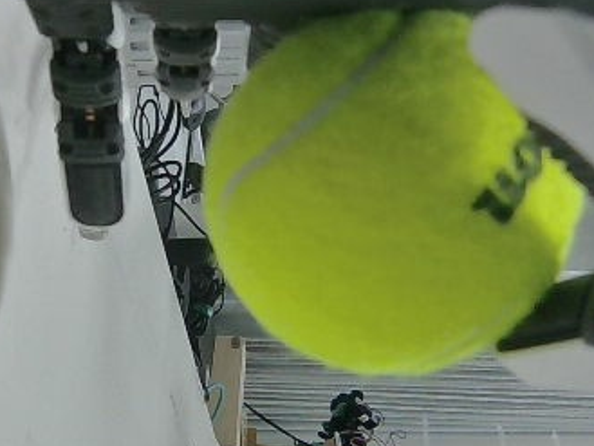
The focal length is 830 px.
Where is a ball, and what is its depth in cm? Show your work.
Position in the image: (383, 192)
Endpoints: (277, 45), (483, 350)
Apparent size = sqrt((483 - 277)^2 + (350 - 45)^2) = 368 px
True size: about 6.4 cm
Distance from the camera = focal length * true size / apparent size = 830 * 6.4 / 368 = 14.4 cm
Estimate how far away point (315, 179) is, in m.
0.137
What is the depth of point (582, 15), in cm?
8.5
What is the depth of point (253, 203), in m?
0.145
